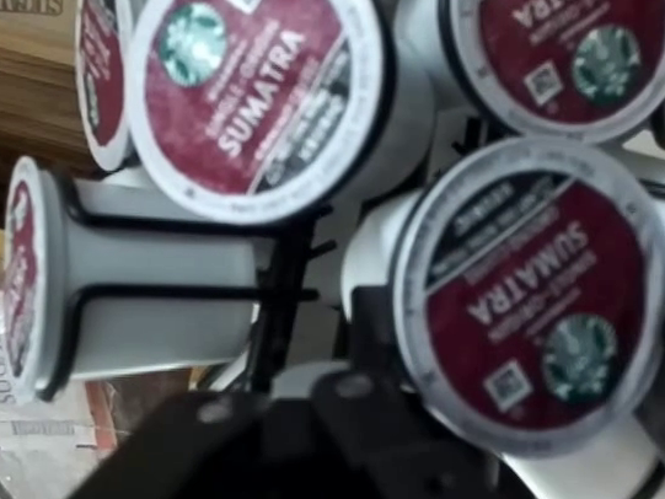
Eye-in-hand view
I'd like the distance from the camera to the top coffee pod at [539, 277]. As far as I can tell, the top coffee pod at [539, 277] is 145 mm from the camera.
